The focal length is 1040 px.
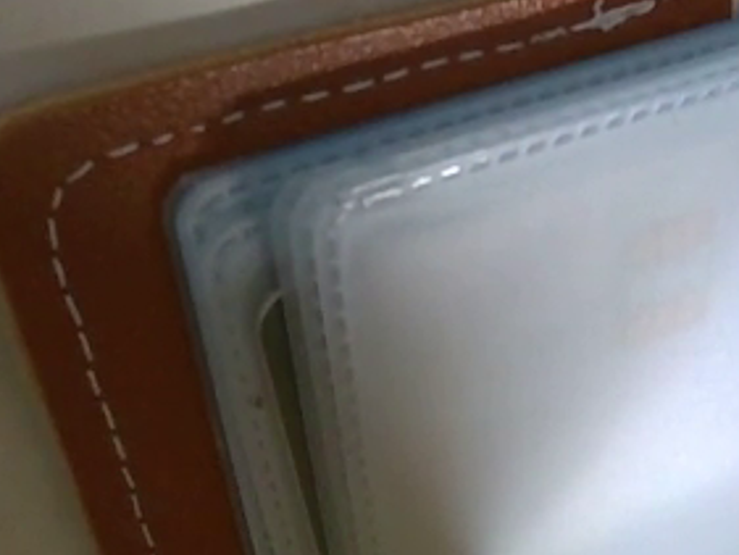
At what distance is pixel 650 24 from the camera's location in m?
0.076

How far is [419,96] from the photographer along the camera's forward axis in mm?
71

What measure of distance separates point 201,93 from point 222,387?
0.020 metres

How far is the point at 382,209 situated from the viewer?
0.066 meters

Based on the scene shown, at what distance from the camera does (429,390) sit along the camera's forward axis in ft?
0.248

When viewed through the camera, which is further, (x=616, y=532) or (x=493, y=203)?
(x=616, y=532)

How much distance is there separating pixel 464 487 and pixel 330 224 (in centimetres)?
2.8

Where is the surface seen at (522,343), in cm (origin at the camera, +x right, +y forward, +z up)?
(1.1, 7.7, -0.5)

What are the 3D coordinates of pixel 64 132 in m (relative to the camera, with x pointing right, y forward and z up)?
(-0.018, 0.063, 0.008)

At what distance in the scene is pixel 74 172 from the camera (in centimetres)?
6.4

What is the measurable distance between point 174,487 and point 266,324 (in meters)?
0.016

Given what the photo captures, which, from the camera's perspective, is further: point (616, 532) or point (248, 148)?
point (616, 532)

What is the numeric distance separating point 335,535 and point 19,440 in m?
0.024

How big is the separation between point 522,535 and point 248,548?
24 millimetres

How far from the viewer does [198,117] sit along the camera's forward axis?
0.214ft

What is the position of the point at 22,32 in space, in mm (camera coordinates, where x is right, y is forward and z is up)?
(-20, 62, 14)

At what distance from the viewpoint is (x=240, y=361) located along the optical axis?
0.233 ft

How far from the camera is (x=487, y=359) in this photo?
7.6cm

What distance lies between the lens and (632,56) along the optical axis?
0.244ft
